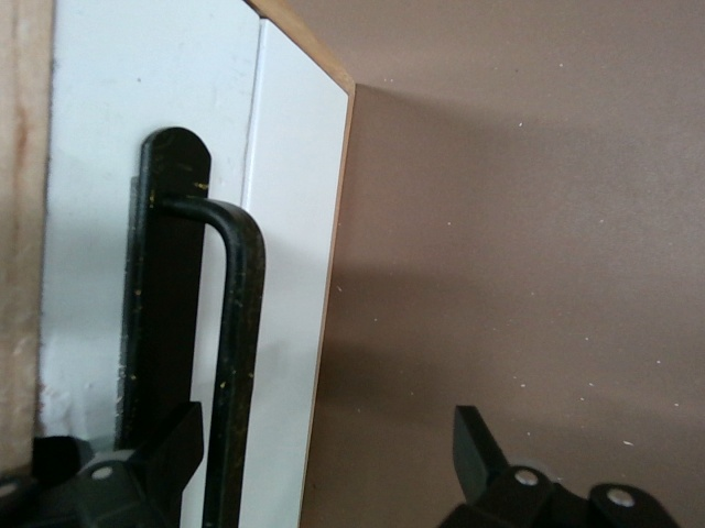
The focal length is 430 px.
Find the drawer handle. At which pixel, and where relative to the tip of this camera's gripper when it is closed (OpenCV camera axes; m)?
[237, 362], offset (-0.027, -0.033, -0.031)

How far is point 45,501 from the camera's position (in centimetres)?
10.2

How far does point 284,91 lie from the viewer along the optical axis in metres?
0.196

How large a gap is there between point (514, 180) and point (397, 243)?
7.9 centimetres

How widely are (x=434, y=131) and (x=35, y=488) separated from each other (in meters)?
0.244

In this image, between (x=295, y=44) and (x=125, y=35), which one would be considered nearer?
(x=125, y=35)

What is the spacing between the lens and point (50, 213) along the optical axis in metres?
0.105

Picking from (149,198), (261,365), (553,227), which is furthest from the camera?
(553,227)

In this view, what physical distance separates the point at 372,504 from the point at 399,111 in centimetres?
25.9

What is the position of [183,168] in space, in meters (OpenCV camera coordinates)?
(-0.057, -0.033, 0.140)

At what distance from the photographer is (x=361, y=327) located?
283mm

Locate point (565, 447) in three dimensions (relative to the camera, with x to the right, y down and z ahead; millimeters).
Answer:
(122, 104, 246)

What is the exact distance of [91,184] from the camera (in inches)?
4.50

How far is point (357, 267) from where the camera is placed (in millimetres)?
281

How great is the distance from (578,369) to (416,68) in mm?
203

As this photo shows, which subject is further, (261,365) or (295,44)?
(261,365)

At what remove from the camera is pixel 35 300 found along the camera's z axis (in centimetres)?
10.4

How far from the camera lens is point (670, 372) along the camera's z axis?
228 mm
